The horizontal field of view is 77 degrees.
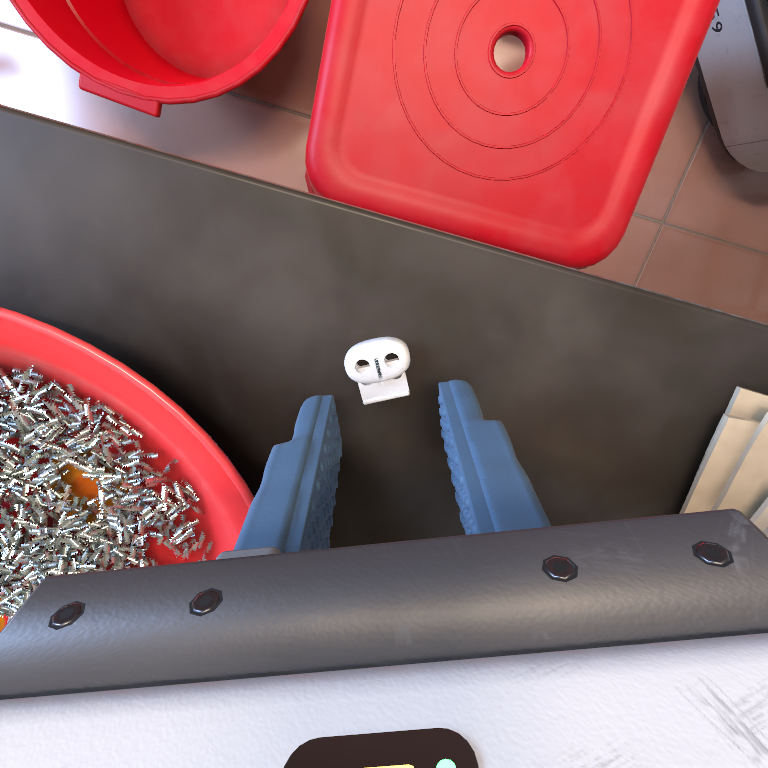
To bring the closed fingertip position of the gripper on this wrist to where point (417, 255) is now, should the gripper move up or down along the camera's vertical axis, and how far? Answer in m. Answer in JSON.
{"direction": "up", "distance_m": 0.053}

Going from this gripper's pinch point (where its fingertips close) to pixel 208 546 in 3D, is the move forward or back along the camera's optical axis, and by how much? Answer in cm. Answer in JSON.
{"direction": "forward", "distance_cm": 3.5}

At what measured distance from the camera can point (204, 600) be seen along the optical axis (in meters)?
0.069

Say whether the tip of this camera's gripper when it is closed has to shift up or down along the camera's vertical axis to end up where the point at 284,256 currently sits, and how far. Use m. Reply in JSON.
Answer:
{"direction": "up", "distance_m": 0.053}

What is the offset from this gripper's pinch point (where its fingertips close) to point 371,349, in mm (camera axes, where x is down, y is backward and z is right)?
(-22, 0, -6)

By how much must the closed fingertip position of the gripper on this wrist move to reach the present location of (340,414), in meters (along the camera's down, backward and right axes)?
(0.001, -0.017, -0.018)

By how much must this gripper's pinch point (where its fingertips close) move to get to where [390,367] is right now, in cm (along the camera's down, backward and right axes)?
(-1.6, -0.2, 0.1)

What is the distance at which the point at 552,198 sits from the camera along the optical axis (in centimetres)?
42.5

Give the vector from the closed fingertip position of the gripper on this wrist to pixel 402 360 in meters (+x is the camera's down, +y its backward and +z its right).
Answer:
(-0.018, -0.001, 0.005)

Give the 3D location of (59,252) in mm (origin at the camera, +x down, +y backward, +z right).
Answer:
(-44, -160, -108)

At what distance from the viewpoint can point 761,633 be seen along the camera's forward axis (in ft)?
0.188

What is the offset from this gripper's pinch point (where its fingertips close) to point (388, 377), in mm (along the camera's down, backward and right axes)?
(-12, -4, 0)

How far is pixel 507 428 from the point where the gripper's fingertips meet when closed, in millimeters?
49

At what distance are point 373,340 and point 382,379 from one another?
0.014m

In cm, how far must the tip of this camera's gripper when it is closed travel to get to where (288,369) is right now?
4.1

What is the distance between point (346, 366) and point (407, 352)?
2.2cm

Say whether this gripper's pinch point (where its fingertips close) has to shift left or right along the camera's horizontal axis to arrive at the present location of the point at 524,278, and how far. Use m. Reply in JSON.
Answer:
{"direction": "right", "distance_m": 0.046}

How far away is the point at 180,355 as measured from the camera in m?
0.173

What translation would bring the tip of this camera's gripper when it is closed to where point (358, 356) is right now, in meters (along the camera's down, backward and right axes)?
(-0.020, -0.001, -0.010)

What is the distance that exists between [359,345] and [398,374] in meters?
0.017
